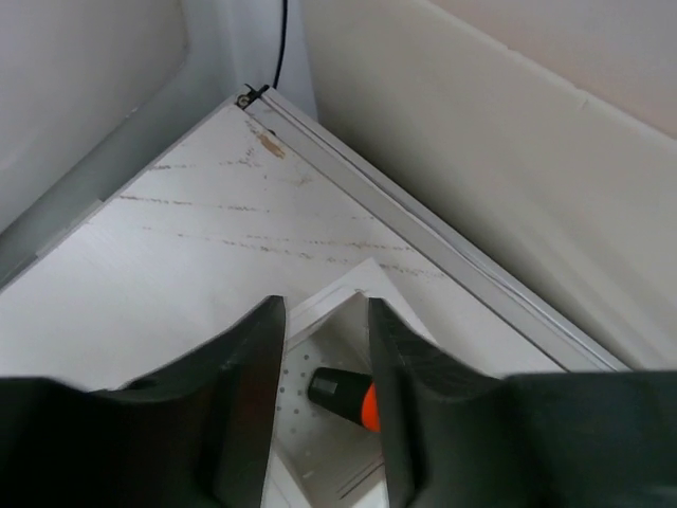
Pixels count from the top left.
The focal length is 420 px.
[INFO] the point at 527,40 range from camera (cm): 23.0
[INFO] depth of the point at 463,307 (cm): 35.0
[INFO] the point at 194,320 z-depth (cm): 31.3
[INFO] estimated depth of the point at 50,42 (cm): 28.6
[INFO] the point at 517,225 depth (from camera) (cm): 33.6
[INFO] the point at 290,272 camera distance (cm): 33.4
[INFO] the point at 510,486 depth estimate (cm): 3.5
